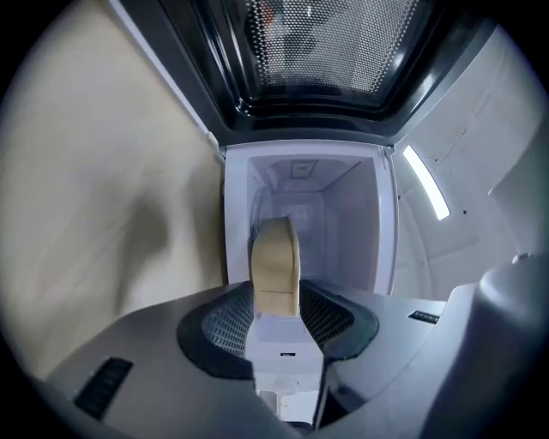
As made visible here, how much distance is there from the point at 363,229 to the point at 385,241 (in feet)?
0.14

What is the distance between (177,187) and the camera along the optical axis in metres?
0.10

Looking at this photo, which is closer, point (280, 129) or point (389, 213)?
point (280, 129)

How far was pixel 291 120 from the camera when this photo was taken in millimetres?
113

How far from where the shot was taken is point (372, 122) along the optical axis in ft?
0.33

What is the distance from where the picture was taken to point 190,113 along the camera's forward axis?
0.296 ft

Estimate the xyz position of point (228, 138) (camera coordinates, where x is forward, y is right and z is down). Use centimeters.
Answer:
(13.4, -5.6, -9.5)

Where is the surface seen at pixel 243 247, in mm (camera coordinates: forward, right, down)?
(161, -42, 37)

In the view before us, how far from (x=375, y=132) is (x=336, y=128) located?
5.0 centimetres

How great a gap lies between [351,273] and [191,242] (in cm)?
26.9

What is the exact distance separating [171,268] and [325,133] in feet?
0.68

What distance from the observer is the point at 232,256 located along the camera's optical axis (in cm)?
16.0

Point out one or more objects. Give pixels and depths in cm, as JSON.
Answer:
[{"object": "container", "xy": [277, 262], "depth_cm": 11.1}]

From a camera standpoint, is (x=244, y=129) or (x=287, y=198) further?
(x=287, y=198)

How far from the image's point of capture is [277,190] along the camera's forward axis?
39.5 cm

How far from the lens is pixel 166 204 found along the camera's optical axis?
0.09 meters

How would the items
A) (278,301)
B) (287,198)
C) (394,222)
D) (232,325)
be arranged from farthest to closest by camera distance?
(287,198), (394,222), (278,301), (232,325)

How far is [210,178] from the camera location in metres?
0.15
